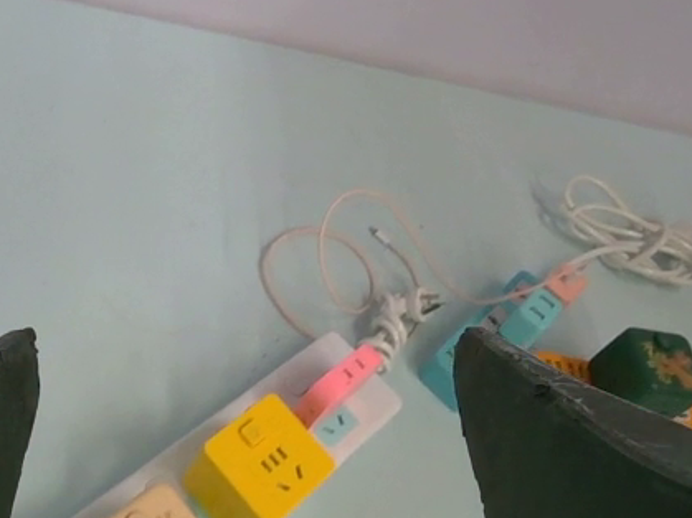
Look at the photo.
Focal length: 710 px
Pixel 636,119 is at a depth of 0.991 m.
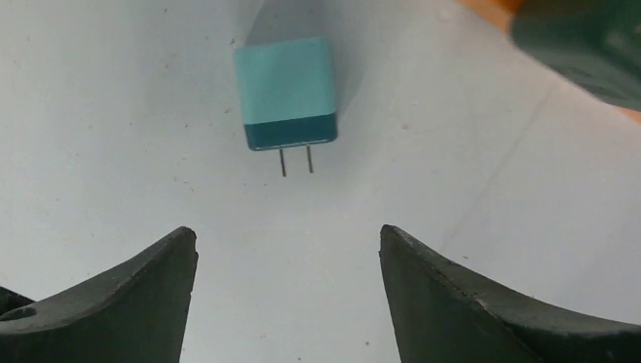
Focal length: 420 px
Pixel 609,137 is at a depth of 0.218 m.
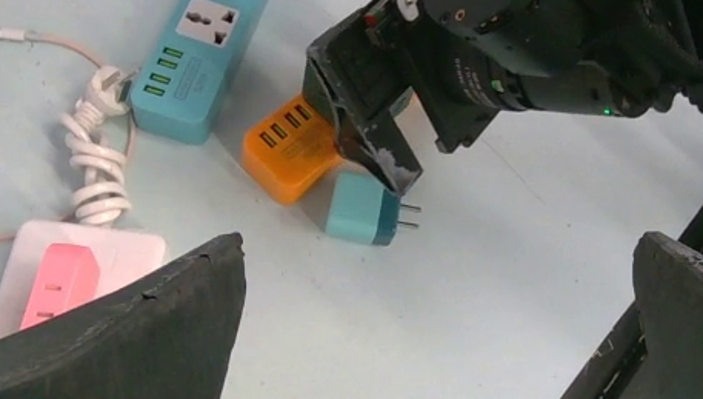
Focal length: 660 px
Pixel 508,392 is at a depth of 0.431 m.
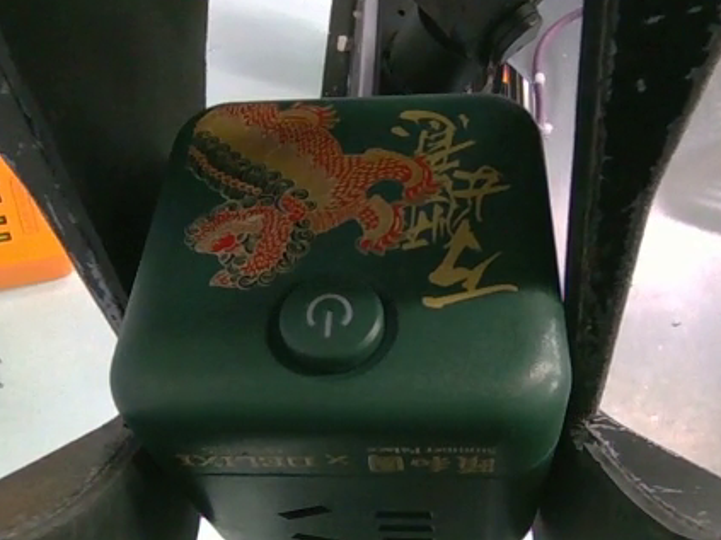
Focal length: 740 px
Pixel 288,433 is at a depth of 0.087 m.
